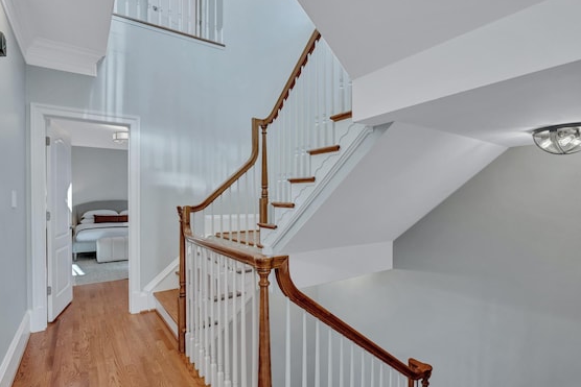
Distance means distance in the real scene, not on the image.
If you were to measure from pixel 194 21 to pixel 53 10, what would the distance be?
188 cm

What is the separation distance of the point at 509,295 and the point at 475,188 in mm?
923

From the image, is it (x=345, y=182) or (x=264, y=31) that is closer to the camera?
(x=345, y=182)

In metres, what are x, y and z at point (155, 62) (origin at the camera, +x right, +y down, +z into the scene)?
(-1.50, -1.46, 3.32)

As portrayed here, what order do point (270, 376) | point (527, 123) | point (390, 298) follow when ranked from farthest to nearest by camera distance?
1. point (390, 298)
2. point (527, 123)
3. point (270, 376)

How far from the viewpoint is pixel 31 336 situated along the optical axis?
8.24ft

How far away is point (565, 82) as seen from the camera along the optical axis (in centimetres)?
113

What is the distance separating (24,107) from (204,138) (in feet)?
5.42

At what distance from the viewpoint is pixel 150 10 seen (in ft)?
11.5

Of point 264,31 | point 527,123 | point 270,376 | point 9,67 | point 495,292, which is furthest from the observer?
point 264,31

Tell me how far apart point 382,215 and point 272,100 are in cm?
239

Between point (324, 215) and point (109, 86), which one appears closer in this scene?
point (324, 215)

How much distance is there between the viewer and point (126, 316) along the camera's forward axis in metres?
2.99

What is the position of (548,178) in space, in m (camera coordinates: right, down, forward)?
(1.97, -0.11, 2.39)

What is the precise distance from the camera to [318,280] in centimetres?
277

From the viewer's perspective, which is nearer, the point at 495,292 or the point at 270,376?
the point at 270,376

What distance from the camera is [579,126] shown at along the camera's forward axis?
5.68ft

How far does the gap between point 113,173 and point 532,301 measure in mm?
7821

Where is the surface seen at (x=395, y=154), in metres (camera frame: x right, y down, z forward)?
(0.64, -0.24, 1.90)

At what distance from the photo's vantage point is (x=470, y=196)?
280 cm

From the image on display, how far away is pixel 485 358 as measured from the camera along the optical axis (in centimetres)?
265

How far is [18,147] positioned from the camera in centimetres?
234

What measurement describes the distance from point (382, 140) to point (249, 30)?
320 cm
